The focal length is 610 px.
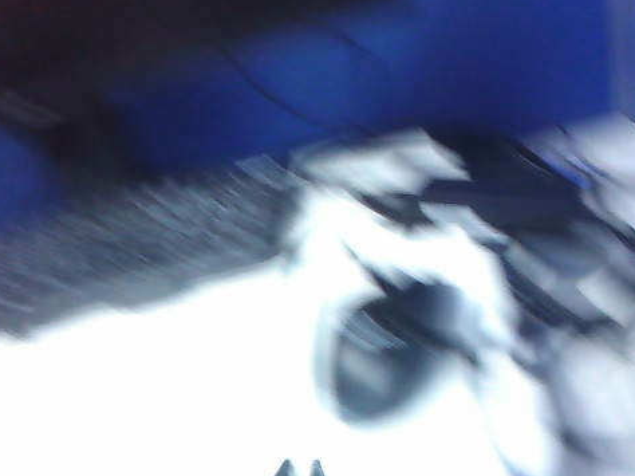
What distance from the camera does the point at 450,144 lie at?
21.47 inches

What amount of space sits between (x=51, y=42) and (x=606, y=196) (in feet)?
1.420

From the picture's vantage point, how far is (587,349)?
312mm

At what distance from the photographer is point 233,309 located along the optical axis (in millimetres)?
378

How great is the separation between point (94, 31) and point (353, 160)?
0.234 meters

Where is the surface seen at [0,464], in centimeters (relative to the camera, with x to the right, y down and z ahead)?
(-15.3, 10.9, 30.8)

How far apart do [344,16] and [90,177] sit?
276 mm

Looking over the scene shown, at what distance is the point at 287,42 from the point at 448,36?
188 millimetres

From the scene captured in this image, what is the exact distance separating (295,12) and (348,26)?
0.040 metres

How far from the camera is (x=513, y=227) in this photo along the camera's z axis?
362mm

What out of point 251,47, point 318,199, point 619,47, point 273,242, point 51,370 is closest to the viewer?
point 51,370

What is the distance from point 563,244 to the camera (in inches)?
13.36

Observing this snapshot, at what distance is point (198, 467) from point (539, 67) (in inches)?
19.17

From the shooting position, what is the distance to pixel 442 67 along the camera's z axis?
58.1cm

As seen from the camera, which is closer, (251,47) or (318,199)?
(251,47)

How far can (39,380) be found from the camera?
0.368 metres

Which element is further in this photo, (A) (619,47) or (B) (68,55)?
(A) (619,47)

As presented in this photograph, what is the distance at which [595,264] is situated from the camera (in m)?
0.319

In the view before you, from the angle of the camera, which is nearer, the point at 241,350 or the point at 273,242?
the point at 241,350

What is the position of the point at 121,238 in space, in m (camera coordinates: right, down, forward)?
(-0.147, 0.000, 0.471)

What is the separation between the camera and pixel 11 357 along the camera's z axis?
1.332 feet

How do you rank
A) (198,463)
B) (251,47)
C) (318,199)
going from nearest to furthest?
(198,463) < (251,47) < (318,199)

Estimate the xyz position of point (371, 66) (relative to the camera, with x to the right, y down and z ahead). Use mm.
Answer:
(52, -165, 582)
